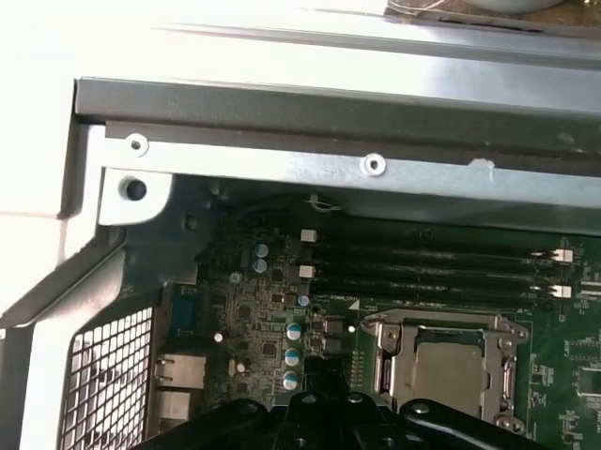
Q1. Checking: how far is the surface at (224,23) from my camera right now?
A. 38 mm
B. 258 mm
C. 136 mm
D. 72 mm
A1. B. 258 mm

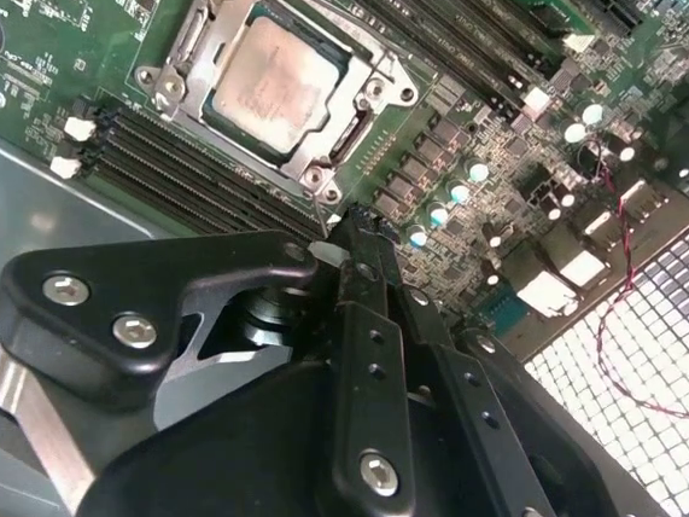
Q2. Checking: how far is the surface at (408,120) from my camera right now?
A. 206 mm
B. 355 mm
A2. A. 206 mm

